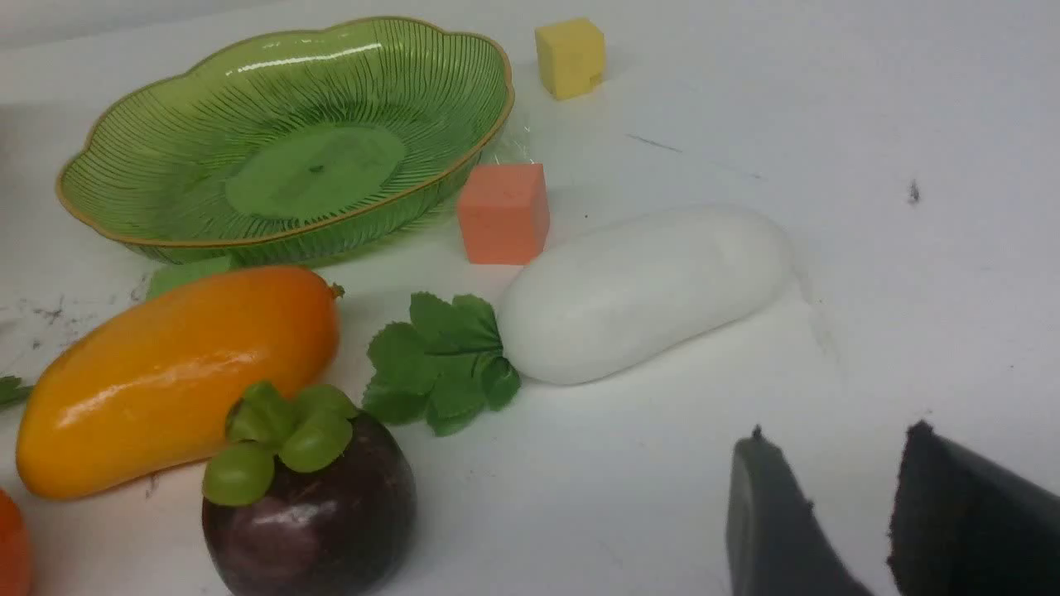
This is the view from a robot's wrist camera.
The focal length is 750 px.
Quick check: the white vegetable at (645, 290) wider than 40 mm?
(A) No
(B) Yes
(B)
